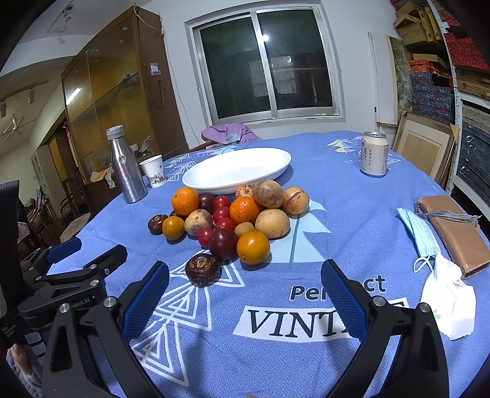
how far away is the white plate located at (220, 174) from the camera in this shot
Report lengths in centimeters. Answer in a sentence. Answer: The camera sees the white plate located at (220, 174) at a depth of 46.9 cm.
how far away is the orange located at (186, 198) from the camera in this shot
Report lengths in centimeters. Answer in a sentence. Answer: The camera sees the orange located at (186, 198) at a depth of 28.1 cm.
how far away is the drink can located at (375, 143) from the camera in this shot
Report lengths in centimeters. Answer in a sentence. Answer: The camera sees the drink can located at (375, 143) at a depth of 29.9 cm.
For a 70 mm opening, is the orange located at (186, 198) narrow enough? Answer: Yes.
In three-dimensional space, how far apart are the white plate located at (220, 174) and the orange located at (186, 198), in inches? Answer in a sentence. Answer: The vector from the white plate located at (220, 174) to the orange located at (186, 198) has a length of 7.9 in.
